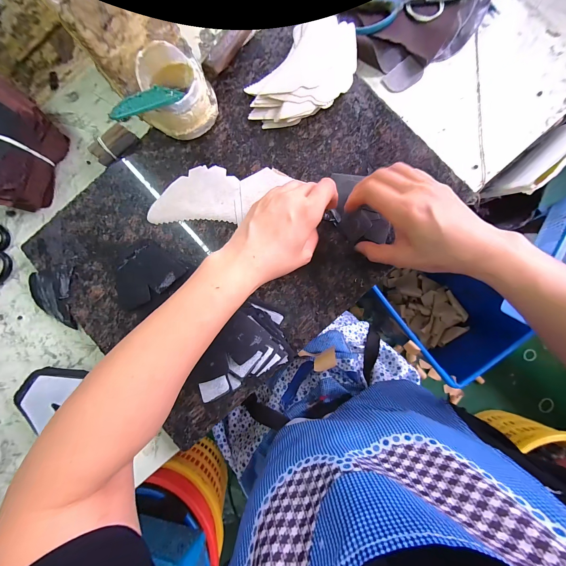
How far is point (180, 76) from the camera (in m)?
0.266
